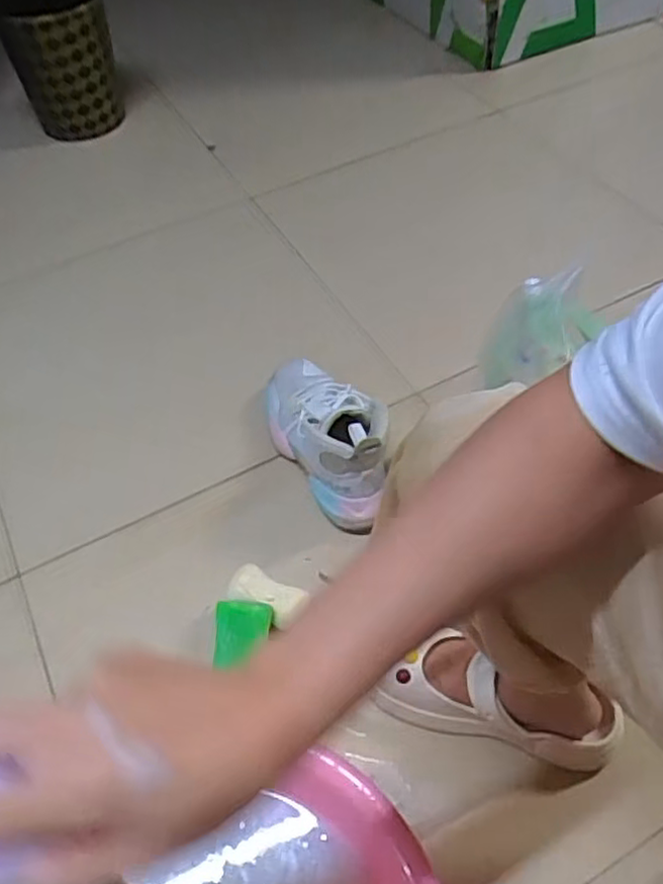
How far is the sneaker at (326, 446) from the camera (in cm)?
92.5
